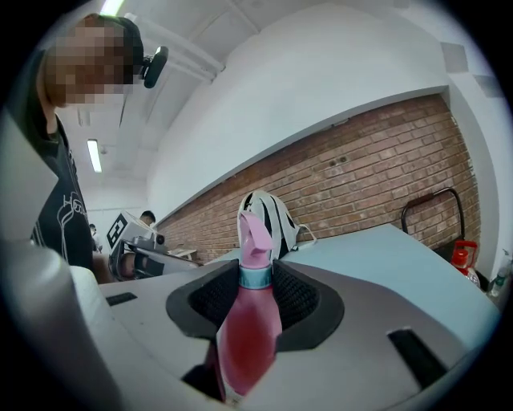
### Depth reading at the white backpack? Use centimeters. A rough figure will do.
64

